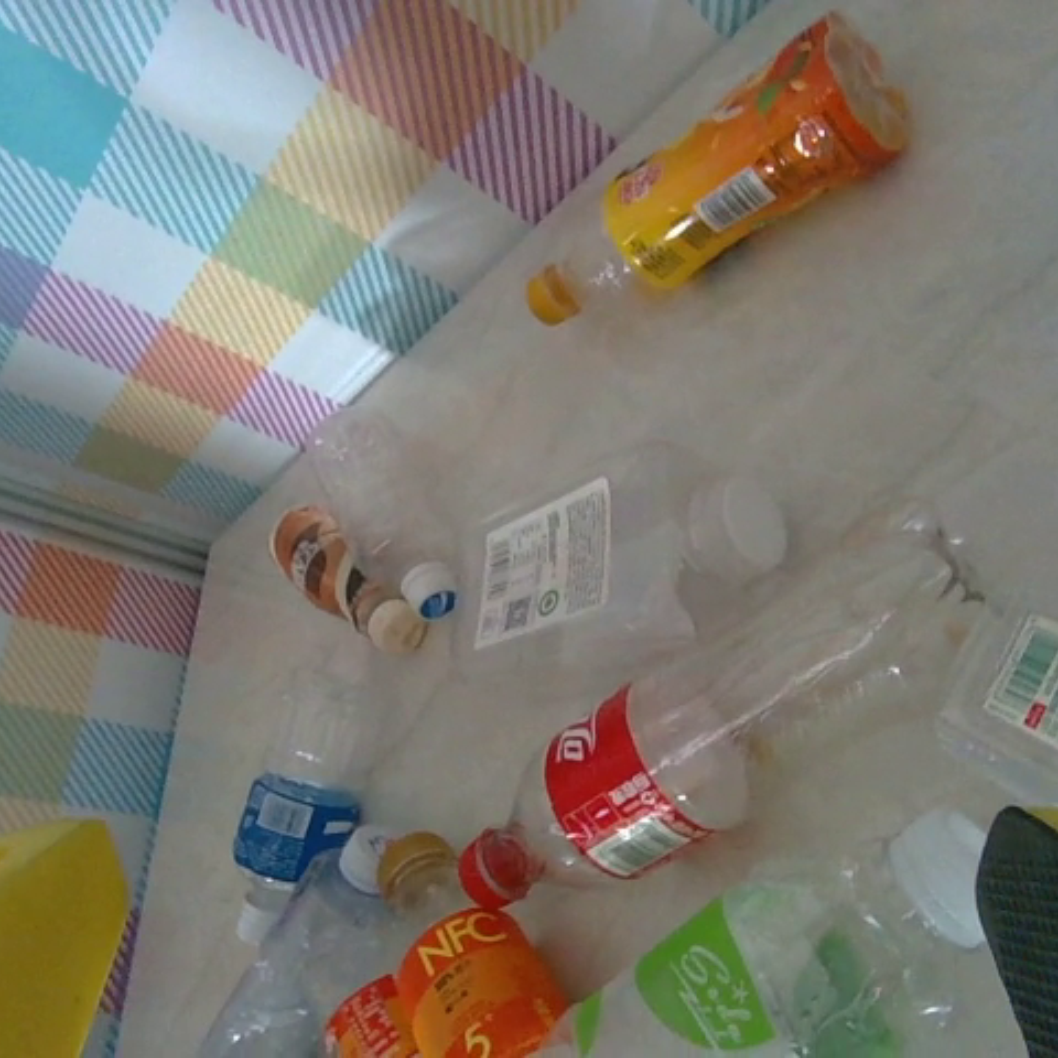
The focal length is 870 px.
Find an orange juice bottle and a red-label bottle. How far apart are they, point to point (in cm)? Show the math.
Orange juice bottle: pixel (746, 166), depth ≈ 36.6 cm
Red-label bottle: pixel (646, 783), depth ≈ 28.8 cm
Difference across the image ≈ 24.4 cm
Depth difference = 36.6 − 28.8 = 7.8 cm
Straight-line distance = √(difference across the image² + depth difference²) = √(24.4² + 7.8²) = 25.6 cm
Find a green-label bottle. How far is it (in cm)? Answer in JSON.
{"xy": [757, 970], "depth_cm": 23.5}
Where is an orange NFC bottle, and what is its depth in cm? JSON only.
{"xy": [470, 981], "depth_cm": 32.7}
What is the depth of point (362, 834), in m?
0.457
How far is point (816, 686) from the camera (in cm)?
27.7
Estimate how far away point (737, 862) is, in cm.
31.6
